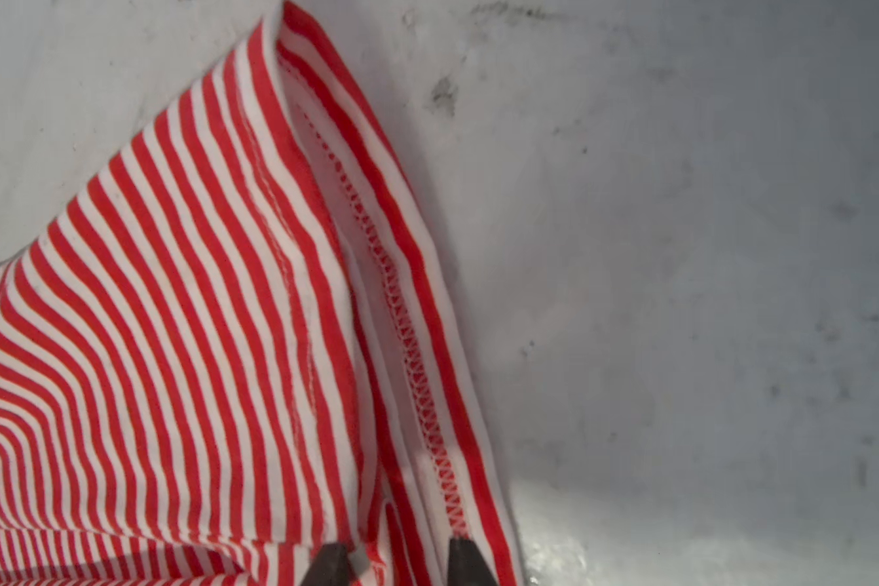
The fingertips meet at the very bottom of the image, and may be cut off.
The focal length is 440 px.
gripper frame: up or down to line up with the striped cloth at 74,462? Down.
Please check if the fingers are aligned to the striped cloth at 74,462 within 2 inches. Nope.
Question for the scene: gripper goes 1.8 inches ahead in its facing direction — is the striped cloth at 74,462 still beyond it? Yep.
